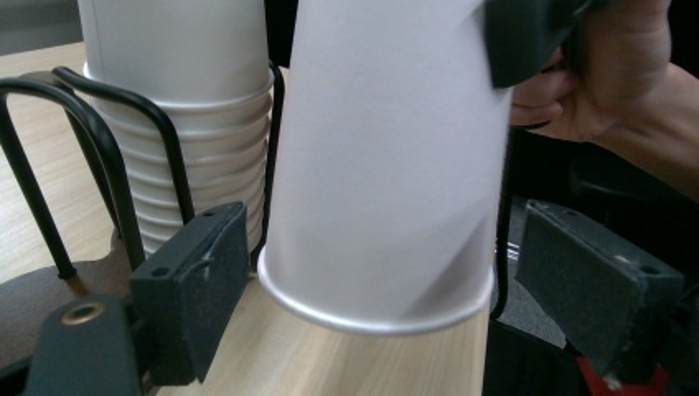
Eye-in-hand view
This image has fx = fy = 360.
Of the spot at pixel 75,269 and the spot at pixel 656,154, the spot at pixel 656,154 is higher.
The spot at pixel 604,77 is 0.165 m above the table.
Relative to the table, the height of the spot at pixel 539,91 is 0.153 m.
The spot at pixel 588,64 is 0.169 m above the table.
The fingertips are 0.129 m off the table.
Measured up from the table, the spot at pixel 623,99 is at 0.156 m.
